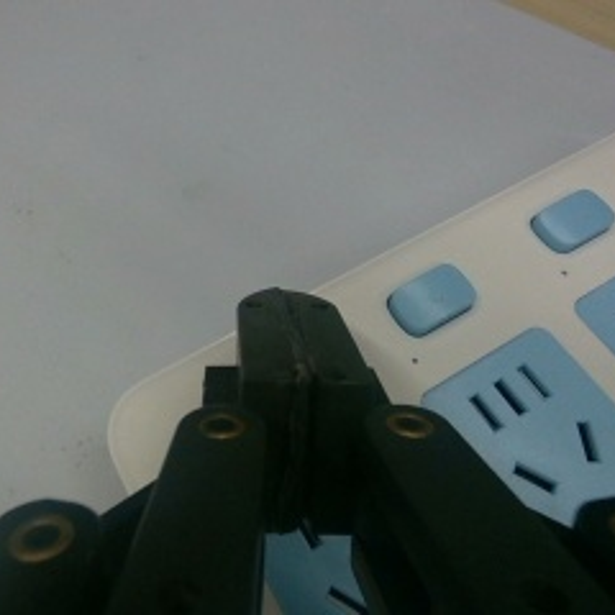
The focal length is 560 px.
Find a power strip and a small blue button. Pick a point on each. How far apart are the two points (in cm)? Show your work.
Power strip: pixel (590, 257), depth ≈ 12.4 cm
Small blue button: pixel (431, 301), depth ≈ 11.7 cm
Offset in the image plane ≈ 3.9 cm
Depth offset = 12.4 − 11.7 = 0.7 cm
Straight-line distance = √(offset in the image plane² + depth offset²) = √(3.9² + 0.7²) = 4.0 cm
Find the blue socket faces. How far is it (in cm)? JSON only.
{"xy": [544, 426], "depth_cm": 10.6}
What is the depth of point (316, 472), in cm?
7.6
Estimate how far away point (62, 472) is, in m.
0.132
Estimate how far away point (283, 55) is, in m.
0.200
